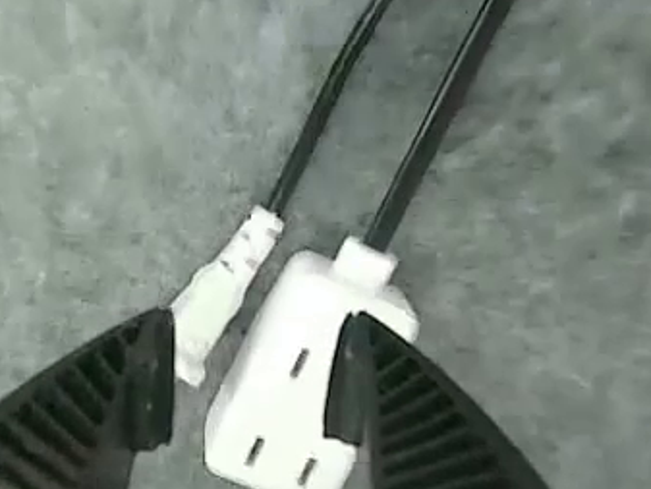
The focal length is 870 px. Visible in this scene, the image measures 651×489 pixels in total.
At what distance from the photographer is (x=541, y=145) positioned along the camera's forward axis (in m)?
0.192

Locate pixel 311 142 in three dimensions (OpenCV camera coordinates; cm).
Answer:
(-0.3, -2.2, 18.6)

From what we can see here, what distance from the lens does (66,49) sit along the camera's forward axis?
177 mm

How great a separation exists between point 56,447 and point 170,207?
0.096 metres

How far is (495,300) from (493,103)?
0.044m

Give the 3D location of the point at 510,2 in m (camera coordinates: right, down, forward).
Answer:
(0.038, -0.050, 0.184)

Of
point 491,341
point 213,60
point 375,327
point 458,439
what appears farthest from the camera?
point 491,341

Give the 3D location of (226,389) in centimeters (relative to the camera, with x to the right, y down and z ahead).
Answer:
(-2.1, 3.1, 18.6)

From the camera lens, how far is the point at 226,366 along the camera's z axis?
0.652ft

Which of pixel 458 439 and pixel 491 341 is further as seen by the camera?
pixel 491 341

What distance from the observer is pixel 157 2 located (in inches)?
6.96

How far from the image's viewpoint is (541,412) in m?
0.209

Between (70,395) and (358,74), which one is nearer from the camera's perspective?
(70,395)

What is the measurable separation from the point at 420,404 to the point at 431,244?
90mm

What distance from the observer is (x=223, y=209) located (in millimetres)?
189

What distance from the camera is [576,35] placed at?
18.7 cm

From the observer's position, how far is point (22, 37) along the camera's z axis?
17.6 centimetres

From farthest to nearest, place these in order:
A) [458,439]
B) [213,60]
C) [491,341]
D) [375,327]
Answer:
[491,341], [213,60], [375,327], [458,439]

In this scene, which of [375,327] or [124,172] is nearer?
[375,327]

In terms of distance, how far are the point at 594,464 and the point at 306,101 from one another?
0.109 meters

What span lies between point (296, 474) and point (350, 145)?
0.229 feet

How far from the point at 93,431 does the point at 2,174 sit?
0.330 ft

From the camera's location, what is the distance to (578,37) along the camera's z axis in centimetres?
18.7
